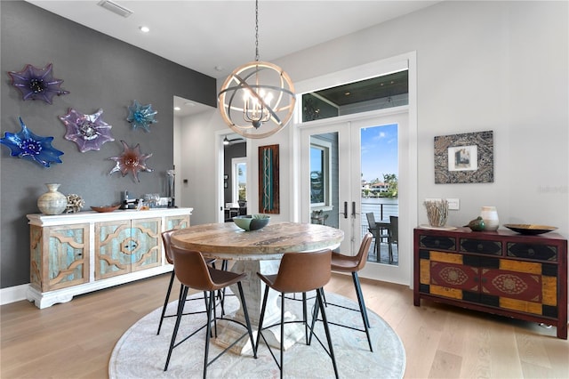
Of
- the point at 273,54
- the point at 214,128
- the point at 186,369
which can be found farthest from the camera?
the point at 214,128

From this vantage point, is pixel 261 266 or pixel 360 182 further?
pixel 360 182

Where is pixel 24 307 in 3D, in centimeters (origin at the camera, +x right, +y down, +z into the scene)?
(-275, 125, 298)

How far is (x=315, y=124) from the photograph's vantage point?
4.31 metres

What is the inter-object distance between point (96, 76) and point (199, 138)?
2.25 m

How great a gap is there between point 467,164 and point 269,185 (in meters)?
2.78

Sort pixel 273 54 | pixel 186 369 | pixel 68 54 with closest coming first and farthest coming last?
pixel 186 369, pixel 68 54, pixel 273 54

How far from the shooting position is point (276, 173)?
4.63 metres

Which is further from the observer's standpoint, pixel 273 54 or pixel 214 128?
pixel 214 128

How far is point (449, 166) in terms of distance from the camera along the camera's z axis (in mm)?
3125

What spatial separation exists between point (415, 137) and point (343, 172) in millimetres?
1054

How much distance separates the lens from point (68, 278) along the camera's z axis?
3.15m

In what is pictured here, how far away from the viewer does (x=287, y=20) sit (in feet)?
11.8

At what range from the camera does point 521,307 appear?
2395 mm

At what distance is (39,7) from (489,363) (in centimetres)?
564

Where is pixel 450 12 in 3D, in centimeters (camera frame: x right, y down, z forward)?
(187, -200, 317)

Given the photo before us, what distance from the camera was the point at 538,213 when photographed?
2693mm

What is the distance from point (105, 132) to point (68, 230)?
1471 mm

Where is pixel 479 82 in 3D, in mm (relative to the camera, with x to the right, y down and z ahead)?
(2077, -1140, 2998)

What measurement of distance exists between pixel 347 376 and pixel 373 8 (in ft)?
12.3

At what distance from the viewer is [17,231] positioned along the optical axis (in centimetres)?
319

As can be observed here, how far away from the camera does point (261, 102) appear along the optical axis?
233 cm

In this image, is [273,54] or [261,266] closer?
[261,266]
